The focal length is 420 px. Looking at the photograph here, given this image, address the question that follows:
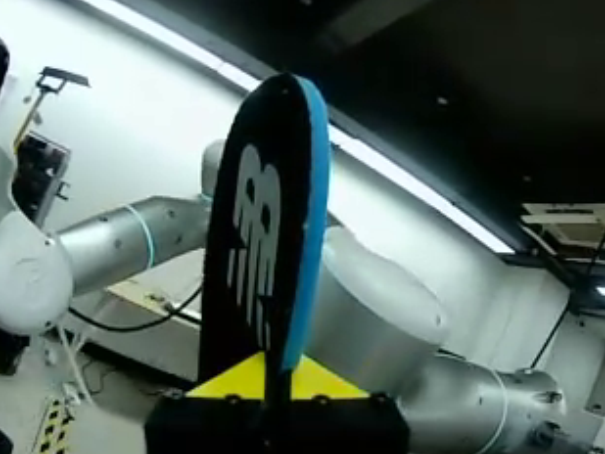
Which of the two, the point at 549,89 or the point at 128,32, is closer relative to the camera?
the point at 549,89

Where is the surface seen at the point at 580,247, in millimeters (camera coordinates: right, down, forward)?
(2838, 238, 3514)

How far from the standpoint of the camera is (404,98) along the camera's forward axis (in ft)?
11.231

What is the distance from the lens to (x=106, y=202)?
2814 mm

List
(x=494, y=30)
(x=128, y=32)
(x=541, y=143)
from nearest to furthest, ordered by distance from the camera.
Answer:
1. (x=494, y=30)
2. (x=128, y=32)
3. (x=541, y=143)

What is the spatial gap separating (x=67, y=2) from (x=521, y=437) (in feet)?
12.064

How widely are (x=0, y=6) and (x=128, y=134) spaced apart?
5.401 ft

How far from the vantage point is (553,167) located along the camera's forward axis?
10.793ft

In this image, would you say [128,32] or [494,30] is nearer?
[494,30]

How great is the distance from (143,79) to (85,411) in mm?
2418

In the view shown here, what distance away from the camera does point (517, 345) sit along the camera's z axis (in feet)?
13.339

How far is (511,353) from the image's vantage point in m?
4.080

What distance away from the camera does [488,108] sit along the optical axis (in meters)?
3.086

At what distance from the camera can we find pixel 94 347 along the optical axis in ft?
9.478

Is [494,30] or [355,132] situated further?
[355,132]

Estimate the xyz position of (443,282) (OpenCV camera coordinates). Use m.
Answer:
(1.477, 0.588, 4.125)

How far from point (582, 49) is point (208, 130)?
2772 millimetres

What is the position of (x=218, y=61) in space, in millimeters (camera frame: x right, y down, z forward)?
(-610, -1221, 2832)

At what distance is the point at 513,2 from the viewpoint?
6.520 ft

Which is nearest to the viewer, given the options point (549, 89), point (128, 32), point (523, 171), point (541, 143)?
point (549, 89)

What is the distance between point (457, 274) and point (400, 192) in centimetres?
117.6

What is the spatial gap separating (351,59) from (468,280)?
266.6cm

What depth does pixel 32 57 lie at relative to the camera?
2.489m
